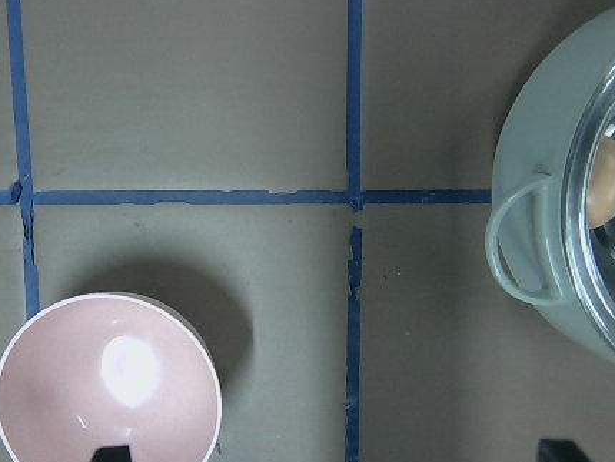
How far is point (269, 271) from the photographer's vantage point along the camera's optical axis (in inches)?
19.29

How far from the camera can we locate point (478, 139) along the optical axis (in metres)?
0.480

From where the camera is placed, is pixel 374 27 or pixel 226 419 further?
pixel 226 419

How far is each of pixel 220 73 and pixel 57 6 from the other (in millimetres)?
123

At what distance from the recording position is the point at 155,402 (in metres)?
0.491

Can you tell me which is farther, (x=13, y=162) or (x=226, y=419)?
(x=226, y=419)

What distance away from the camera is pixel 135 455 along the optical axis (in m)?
0.478

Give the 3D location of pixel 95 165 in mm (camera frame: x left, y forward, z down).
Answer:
(154, 474, -48)

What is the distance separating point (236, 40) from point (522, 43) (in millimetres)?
201

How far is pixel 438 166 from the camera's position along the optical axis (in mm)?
482

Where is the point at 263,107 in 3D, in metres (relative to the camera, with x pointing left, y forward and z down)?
(0.031, 0.472, -0.088)

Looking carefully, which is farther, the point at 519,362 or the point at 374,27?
the point at 519,362

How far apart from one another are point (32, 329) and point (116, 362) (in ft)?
0.269

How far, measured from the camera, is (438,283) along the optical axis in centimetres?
49.5

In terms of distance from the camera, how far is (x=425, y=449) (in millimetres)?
514

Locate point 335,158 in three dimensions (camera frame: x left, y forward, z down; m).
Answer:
(-0.020, 0.479, -0.053)

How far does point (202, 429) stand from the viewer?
0.452 m

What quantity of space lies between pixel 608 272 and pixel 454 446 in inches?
6.90

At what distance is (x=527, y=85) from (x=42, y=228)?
0.354m

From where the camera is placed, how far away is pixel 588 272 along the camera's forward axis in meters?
0.359

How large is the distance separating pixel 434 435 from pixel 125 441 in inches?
9.14
